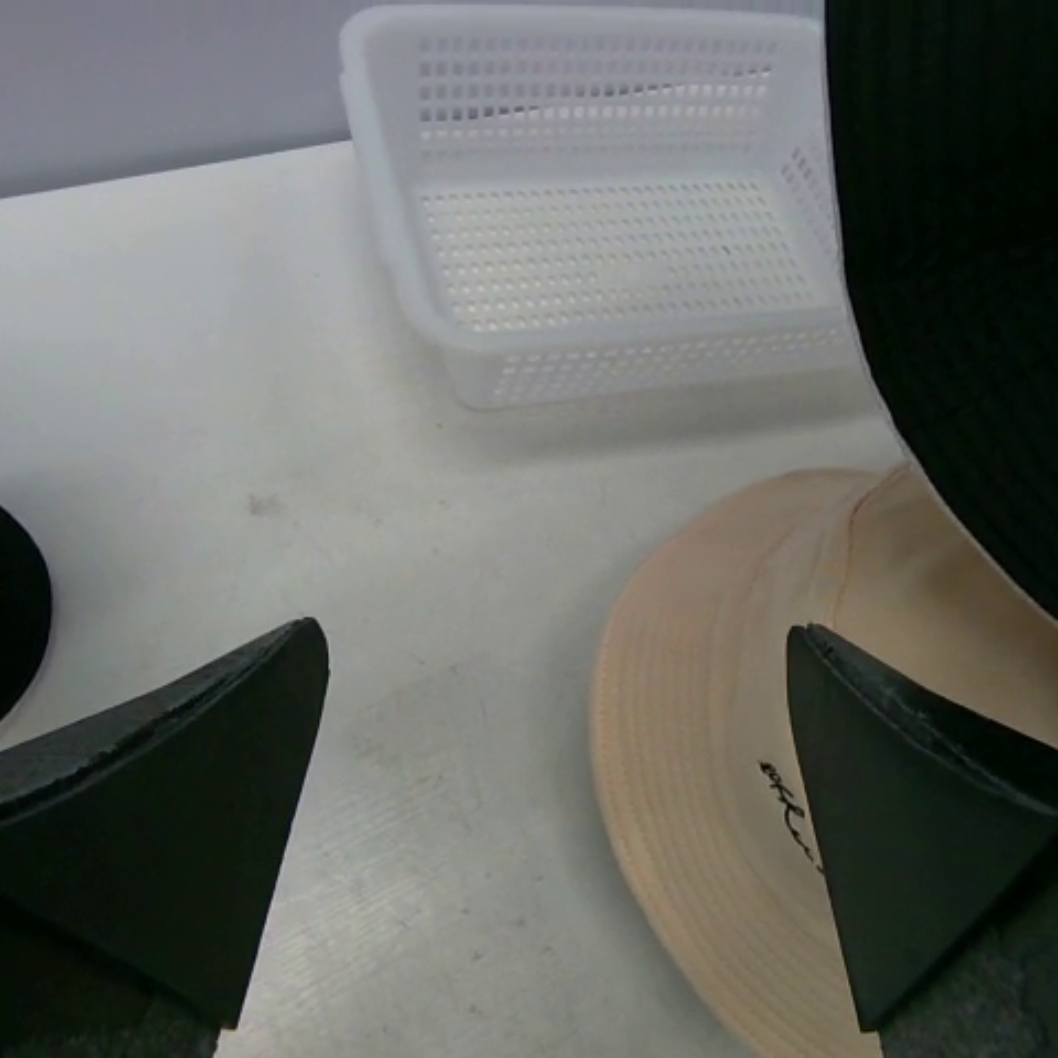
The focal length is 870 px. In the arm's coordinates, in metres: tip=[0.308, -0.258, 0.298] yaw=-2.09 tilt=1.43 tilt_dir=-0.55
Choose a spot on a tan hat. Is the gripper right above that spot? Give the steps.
Tan hat: pixel (854, 552)
Going straight down, the gripper lands at: (453, 894)
Gap right in the image ≈ 0.092 m
Gap up in the image ≈ 0.062 m
Image right, in the arm's axes = (cos(yaw), sin(yaw)) = (cos(-2.09), sin(-2.09)) = (-0.496, -0.868)
Image up, in the arm's axes = (-sin(yaw), cos(yaw)) = (0.868, -0.496)
Move = gap right · image right + gap up · image up = 0.092 · (-0.496, -0.868) + 0.062 · (0.868, -0.496) = (0.008, -0.111) m
Goal = tip + move = (0.308, -0.258) + (0.008, -0.111) = (0.316, -0.369) m
Distance to move = √(0.008² + (-0.111)²) = 0.111 m
Lined up (within 0.02 m)? 0.111 ≥ 0.02, so no
